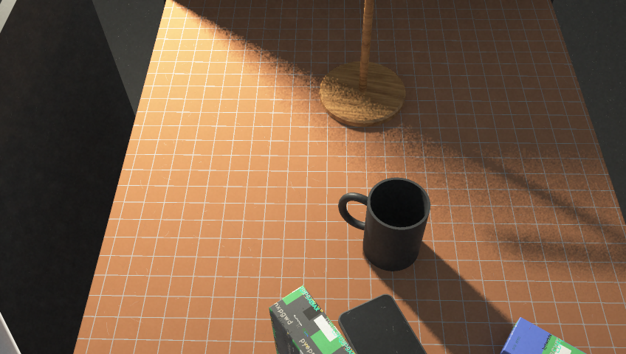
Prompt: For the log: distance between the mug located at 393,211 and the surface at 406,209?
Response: approximately 1.9 cm

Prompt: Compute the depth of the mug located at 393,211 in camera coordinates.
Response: approximately 74.7 cm

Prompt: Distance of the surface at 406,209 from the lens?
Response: approximately 73.4 cm

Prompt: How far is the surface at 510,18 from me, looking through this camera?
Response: approximately 100.8 cm

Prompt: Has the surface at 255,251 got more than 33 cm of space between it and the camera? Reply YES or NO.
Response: YES

